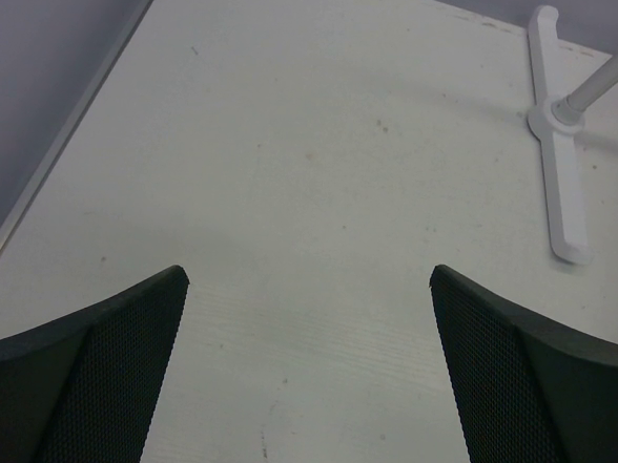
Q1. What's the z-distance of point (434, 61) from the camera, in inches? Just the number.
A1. 20.2

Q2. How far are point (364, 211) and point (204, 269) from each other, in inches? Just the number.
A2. 6.5

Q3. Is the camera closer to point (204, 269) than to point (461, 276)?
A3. nope

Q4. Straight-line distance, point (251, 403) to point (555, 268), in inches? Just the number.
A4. 13.1

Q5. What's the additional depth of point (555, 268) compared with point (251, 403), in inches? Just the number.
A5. 3.2

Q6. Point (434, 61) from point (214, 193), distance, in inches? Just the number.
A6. 12.9

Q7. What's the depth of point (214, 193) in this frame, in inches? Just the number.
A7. 16.0

